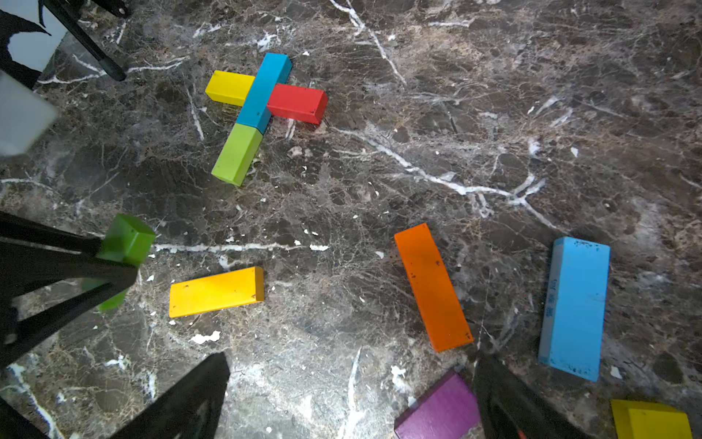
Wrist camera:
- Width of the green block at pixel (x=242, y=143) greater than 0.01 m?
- Yes
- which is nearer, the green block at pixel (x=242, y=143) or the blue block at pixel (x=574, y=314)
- It's the blue block.
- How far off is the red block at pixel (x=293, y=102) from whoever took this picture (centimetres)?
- The red block at pixel (x=293, y=102) sits about 26.2 cm away.
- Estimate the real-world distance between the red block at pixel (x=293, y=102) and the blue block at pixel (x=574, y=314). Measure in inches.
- ~11.5 in
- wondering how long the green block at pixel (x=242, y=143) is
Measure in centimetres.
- About 6.1 cm, I think.
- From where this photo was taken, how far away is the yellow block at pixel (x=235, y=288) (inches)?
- I'd estimate 8.8 in.
